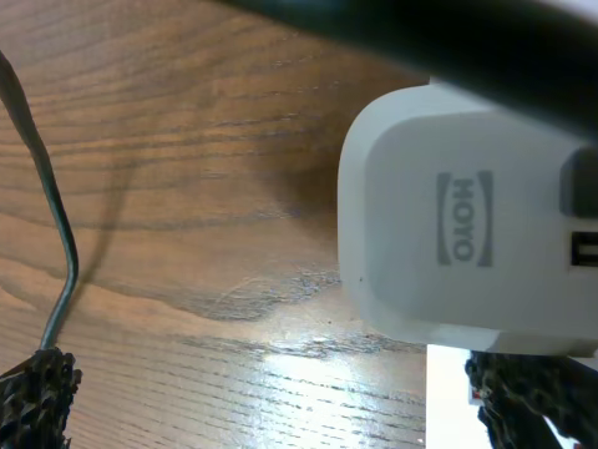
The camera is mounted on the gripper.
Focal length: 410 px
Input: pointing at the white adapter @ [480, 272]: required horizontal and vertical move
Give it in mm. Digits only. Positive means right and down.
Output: (38, -35)
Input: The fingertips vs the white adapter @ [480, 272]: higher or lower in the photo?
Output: lower
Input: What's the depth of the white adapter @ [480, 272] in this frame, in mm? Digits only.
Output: 68
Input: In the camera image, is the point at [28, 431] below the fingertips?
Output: yes
